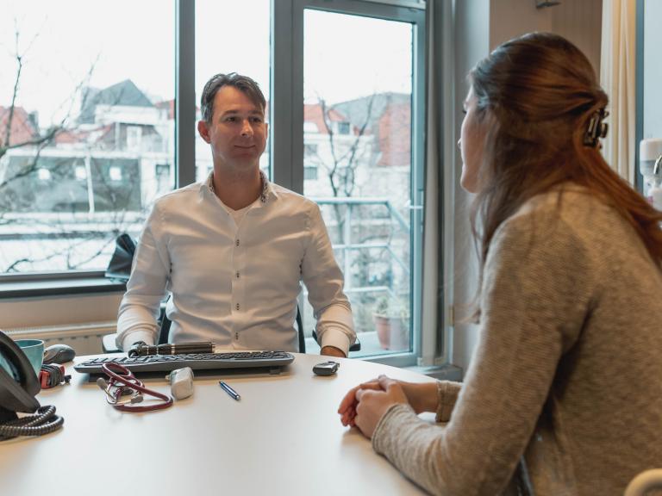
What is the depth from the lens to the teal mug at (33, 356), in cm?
130.7
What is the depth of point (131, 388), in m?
1.277
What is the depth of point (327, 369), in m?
1.429
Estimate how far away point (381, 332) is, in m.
3.842
